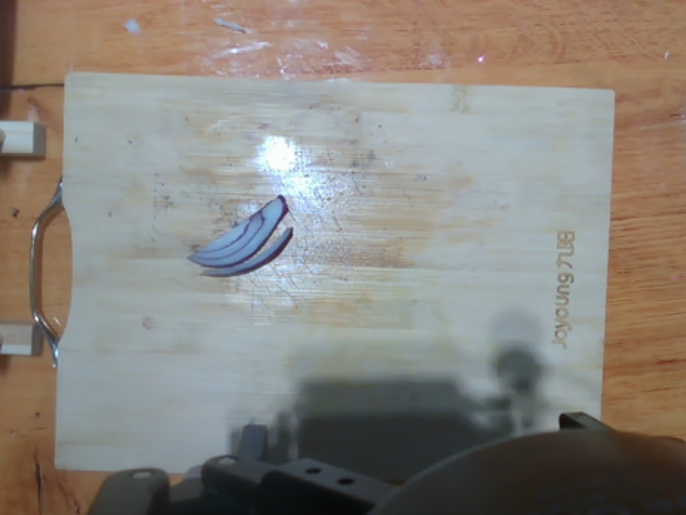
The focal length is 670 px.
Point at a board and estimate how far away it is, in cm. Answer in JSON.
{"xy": [410, 336], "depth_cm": 41.2}
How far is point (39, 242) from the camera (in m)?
0.425
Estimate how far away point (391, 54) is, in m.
0.423
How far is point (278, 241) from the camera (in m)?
0.410
